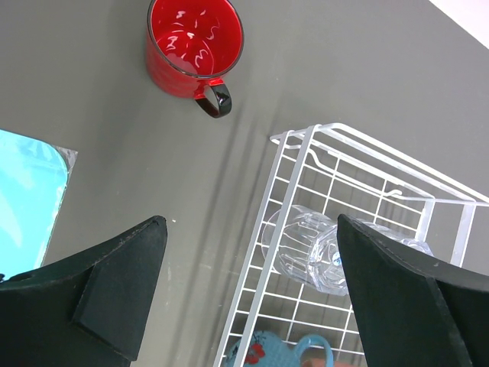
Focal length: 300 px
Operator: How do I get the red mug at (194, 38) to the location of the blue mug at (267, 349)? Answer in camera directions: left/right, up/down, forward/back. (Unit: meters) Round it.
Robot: 0.08 m right, 0.35 m down, 0.01 m back
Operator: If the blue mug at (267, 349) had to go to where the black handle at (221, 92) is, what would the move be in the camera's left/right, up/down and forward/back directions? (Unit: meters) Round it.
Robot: 0.05 m left, 0.27 m up, 0.05 m back
